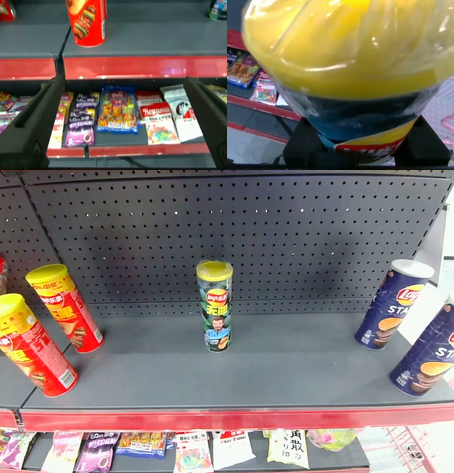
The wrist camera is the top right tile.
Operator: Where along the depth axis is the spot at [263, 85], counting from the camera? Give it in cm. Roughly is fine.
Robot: I'd say 73 cm.
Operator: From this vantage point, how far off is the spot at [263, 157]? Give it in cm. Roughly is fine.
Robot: Close to 101 cm.
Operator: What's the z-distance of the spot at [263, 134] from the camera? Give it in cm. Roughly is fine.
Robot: Roughly 106 cm from the viewpoint.
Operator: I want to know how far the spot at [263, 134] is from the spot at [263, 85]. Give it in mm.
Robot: roughly 501 mm
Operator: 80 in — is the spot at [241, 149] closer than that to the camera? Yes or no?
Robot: yes
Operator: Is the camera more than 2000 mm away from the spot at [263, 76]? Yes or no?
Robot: no
